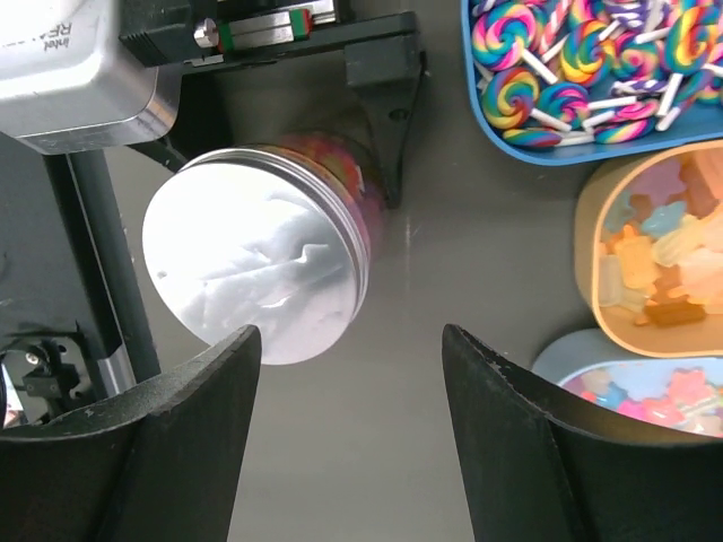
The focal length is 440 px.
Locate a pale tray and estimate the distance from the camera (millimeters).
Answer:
(588,367), 225 millimeters

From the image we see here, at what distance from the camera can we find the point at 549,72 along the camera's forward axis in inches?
7.55

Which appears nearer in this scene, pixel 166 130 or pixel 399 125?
pixel 166 130

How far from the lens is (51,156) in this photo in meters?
0.276

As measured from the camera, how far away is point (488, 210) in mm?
243

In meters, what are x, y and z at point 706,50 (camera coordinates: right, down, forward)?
(0.140, -0.091, 0.178)

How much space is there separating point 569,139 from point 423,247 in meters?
0.093

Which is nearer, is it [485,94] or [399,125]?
[399,125]

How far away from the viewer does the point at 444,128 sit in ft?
0.756

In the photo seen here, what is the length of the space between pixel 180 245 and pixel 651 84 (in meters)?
0.201

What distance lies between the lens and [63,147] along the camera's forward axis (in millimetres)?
105

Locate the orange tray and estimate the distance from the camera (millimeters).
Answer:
(588, 260), 212 millimeters

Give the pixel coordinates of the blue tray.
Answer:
[542, 153]

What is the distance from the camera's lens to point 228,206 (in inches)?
5.79

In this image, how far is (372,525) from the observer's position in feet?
1.148

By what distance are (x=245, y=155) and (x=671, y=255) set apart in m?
0.215

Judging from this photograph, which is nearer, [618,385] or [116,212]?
[618,385]

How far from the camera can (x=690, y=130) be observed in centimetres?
18.7

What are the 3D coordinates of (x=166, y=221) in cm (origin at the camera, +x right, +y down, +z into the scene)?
(-6.8, -1.8, 15.3)

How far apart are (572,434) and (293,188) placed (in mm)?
107
